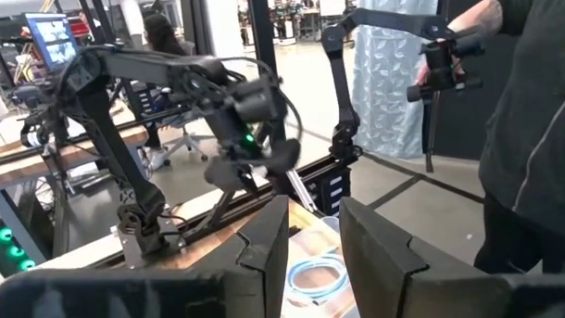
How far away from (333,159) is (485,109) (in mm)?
1803

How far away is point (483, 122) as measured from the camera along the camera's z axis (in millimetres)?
2195

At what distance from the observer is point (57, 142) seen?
58.31 inches

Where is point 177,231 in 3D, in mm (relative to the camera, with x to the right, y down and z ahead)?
(-255, 175, 729)

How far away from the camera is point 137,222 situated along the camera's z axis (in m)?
0.646

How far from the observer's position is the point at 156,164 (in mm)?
3046

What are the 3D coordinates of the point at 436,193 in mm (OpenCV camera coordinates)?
(1105, 246, 2113)

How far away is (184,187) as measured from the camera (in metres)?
2.640

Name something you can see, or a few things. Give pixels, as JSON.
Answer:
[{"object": "person", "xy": [537, 133]}]

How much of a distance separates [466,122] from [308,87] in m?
2.762

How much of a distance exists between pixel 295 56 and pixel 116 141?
18.093 ft

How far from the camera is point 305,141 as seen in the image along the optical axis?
318.6 centimetres

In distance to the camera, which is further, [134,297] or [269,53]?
[269,53]

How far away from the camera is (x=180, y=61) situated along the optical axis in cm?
48.1

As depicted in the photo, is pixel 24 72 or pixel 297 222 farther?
pixel 24 72

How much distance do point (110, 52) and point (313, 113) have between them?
3.323m

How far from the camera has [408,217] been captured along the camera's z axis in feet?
6.339

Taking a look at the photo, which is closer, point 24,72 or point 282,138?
point 282,138
